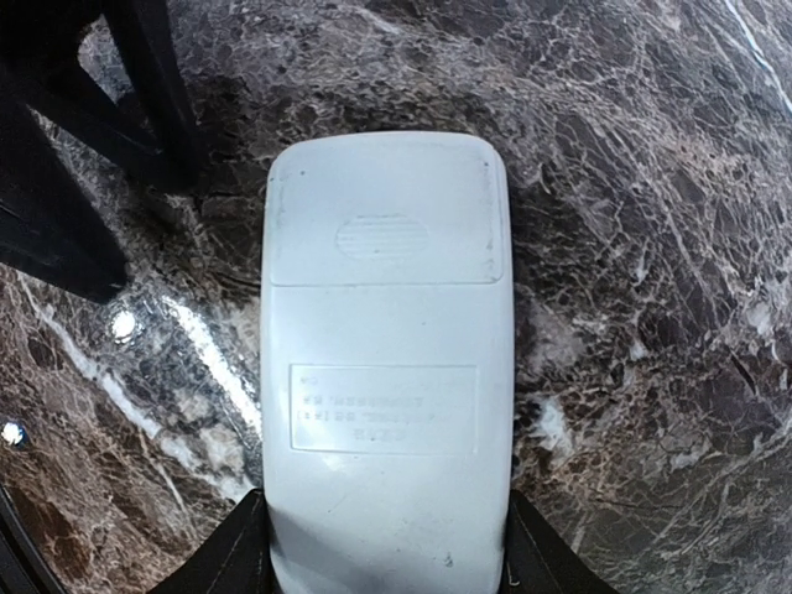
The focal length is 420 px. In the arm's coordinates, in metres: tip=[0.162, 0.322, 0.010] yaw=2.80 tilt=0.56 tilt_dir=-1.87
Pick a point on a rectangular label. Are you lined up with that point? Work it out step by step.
Rectangular label: pixel (385, 406)
Spot straight below the gripper: (385, 513)
Error right in the image ≈ 0.000 m
Error up in the image ≈ 0.029 m
Image right, in the arm's axes = (cos(yaw), sin(yaw)) = (cos(2.80), sin(2.80)) = (-0.942, 0.335)
Image up, in the arm's axes = (-sin(yaw), cos(yaw)) = (-0.335, -0.942)
Move = error right × image right + error up × image up = 0.000 × (-0.942, 0.335) + 0.029 × (-0.335, -0.942) = (-0.010, -0.027) m
New position = tip + move = (0.162, 0.322) + (-0.010, -0.027) = (0.152, 0.295) m
Length of the move = √((-0.010)² + (-0.027)²) = 0.029 m
Lined up (within 0.02 m)? 0.029 ≥ 0.02, so no
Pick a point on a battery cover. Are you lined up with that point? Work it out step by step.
Battery cover: pixel (386, 210)
Spot straight below the gripper: (385, 513)
Error right in the image ≈ 0.001 m
Error up in the image ≈ 0.068 m
Image right, in the arm's axes = (cos(yaw), sin(yaw)) = (cos(2.80), sin(2.80)) = (-0.942, 0.335)
Image up, in the arm's axes = (-sin(yaw), cos(yaw)) = (-0.335, -0.942)
Move = error right × image right + error up × image up = 0.001 × (-0.942, 0.335) + 0.068 × (-0.335, -0.942) = (-0.024, -0.064) m
New position = tip + move = (0.162, 0.322) + (-0.024, -0.064) = (0.138, 0.258) m
Length of the move = √((-0.024)² + (-0.064)²) = 0.068 m
Lined up (within 0.02 m)? 0.068 ≥ 0.02, so no
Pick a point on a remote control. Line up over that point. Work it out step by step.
Remote control: pixel (386, 373)
Spot straight below the gripper: (385, 513)
Error right in the image ≈ 0.001 m
Error up in the image ≈ 0.036 m
Image right, in the arm's axes = (cos(yaw), sin(yaw)) = (cos(2.80), sin(2.80)) = (-0.942, 0.335)
Image up, in the arm's axes = (-sin(yaw), cos(yaw)) = (-0.335, -0.942)
Move = error right × image right + error up × image up = 0.001 × (-0.942, 0.335) + 0.036 × (-0.335, -0.942) = (-0.013, -0.034) m
New position = tip + move = (0.162, 0.322) + (-0.013, -0.034) = (0.149, 0.288) m
Length of the move = √((-0.013)² + (-0.034)²) = 0.036 m
Lined up before moving (within 0.02 m)? 0.036 ≥ 0.02, so no
